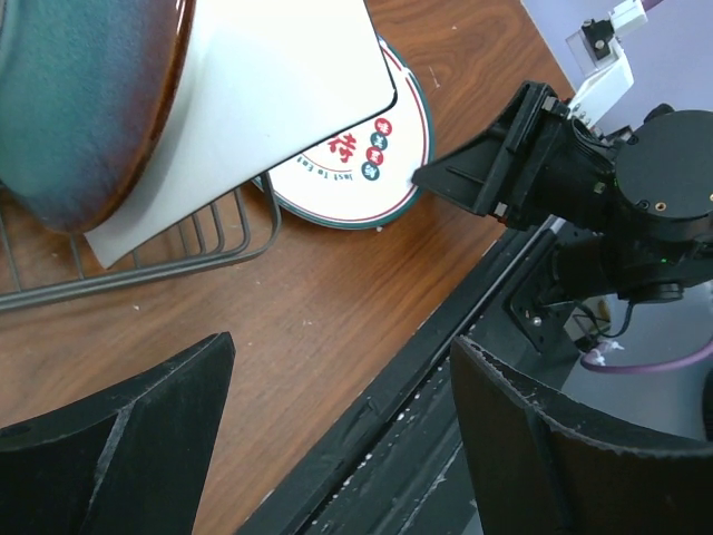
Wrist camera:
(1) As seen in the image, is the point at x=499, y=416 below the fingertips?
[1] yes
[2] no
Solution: 1
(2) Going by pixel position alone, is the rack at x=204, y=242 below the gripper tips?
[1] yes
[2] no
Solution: 2
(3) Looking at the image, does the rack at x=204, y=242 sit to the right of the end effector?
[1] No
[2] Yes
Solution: 1
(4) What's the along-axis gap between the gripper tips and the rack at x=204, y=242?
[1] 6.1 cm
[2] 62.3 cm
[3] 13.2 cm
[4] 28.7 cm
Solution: 3
